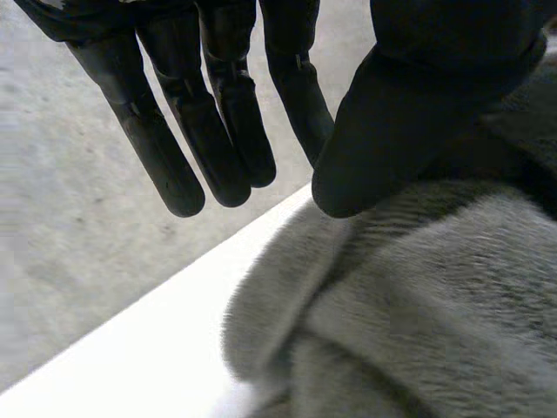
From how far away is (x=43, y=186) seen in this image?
18.85 inches

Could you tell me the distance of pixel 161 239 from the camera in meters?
0.584

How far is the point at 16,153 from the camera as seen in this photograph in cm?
46.4

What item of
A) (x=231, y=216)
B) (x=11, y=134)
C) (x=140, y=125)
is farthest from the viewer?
(x=231, y=216)

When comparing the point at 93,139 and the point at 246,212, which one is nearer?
the point at 93,139

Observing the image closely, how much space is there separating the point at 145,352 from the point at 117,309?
0.198 meters

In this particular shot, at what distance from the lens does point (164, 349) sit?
348mm

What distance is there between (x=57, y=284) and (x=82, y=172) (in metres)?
0.166

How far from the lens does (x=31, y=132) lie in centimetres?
47.8

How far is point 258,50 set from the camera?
2.579 feet

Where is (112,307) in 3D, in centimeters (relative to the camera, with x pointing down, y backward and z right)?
(14.7, -52.0, -25.5)

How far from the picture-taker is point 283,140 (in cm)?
80.7

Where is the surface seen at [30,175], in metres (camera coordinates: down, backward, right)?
(-0.051, -0.471, -0.346)

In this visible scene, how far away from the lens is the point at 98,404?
30.0 cm

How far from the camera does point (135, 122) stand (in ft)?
0.394

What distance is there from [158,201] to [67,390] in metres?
0.312

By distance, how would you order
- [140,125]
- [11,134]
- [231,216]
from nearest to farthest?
[140,125] < [11,134] < [231,216]

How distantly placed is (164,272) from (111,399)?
293 mm

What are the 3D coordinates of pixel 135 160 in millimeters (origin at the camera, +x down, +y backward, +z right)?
(-86, -570, -241)

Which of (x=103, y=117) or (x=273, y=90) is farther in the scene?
(x=273, y=90)

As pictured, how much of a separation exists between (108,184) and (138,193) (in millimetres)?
49

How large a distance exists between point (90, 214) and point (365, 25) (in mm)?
1016

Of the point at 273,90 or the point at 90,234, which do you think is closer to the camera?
the point at 90,234
